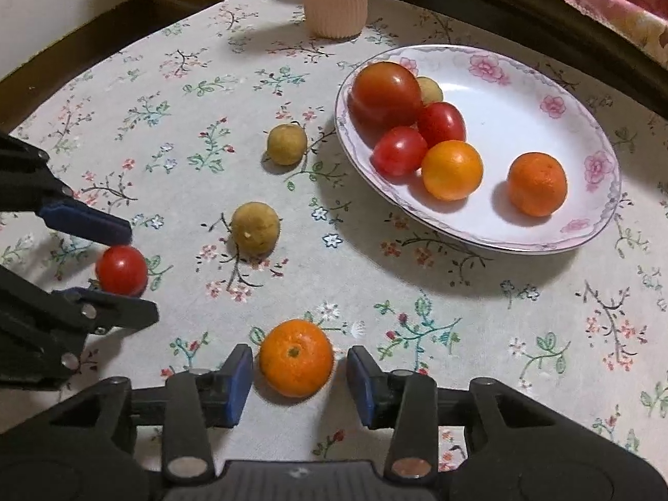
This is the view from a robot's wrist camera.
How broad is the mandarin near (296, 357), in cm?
I'd put it at 3.0 cm.
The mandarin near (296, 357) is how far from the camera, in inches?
Roughly 5.5 in from the viewpoint.
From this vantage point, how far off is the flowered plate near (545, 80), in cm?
Close to 21.3 cm.
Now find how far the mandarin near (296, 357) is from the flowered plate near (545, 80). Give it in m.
Looks like 0.260 m.
